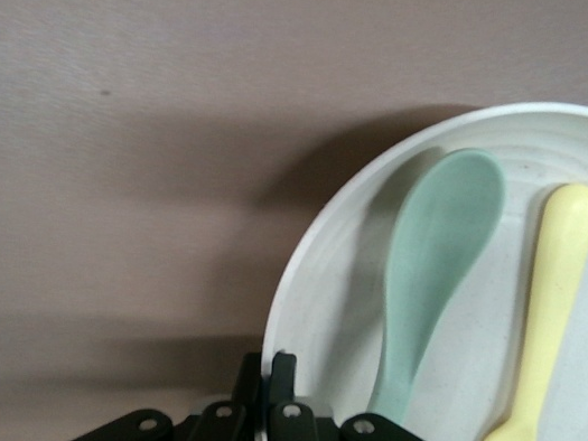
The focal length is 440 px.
Input: Where in the image do you see a spoon, and how far from the camera (in inches)? (Use "skip" if it's out of view.)
Output: (438, 250), 6 in
Input: Using depth, how far is the spot at pixel (230, 123) from the spot at pixel (399, 19) in inches? Roughly is fine.
Output: 3 in
